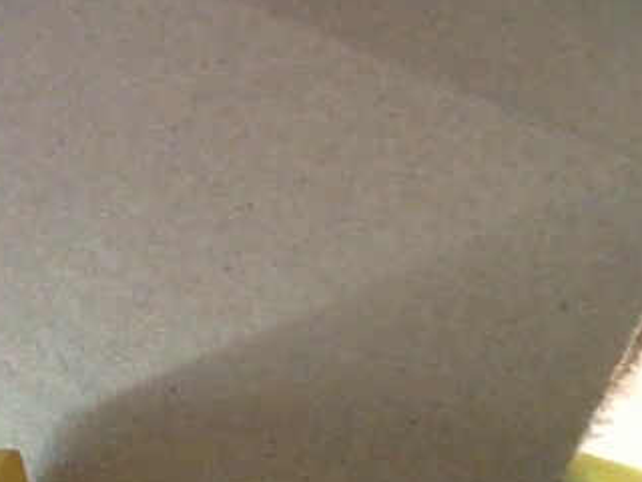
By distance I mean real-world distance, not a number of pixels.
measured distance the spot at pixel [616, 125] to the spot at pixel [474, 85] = 16 mm
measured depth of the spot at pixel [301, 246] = 90 mm
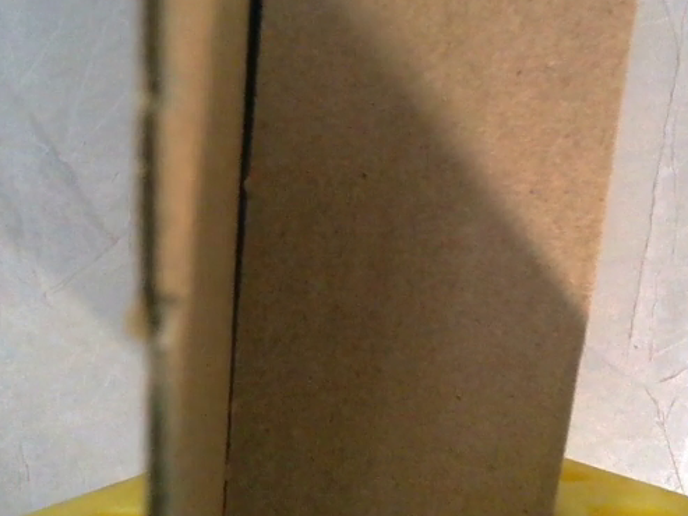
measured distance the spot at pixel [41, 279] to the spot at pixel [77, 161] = 53 mm
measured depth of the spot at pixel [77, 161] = 228 mm
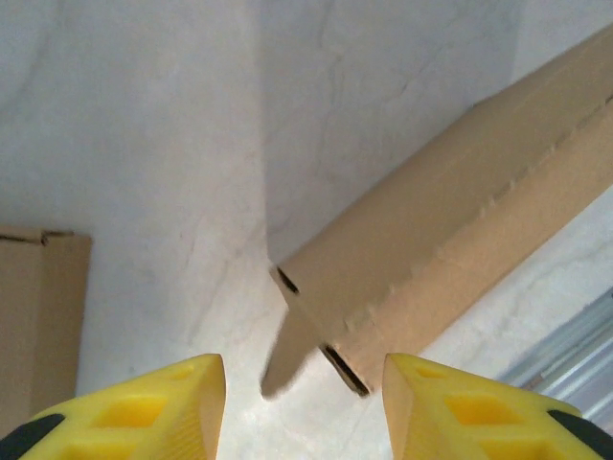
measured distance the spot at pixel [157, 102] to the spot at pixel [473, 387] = 258 mm
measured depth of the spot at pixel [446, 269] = 134 mm
